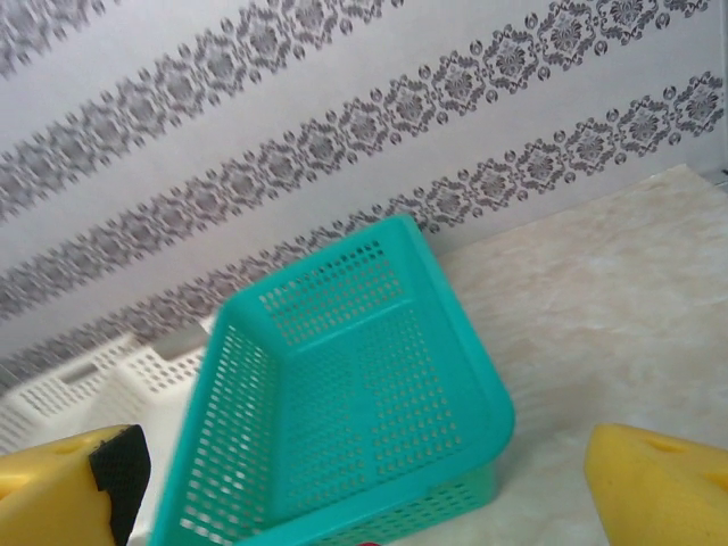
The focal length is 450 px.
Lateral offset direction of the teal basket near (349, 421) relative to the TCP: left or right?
left
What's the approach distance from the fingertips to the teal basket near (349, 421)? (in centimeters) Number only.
27
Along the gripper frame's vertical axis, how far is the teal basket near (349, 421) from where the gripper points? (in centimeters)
25 down
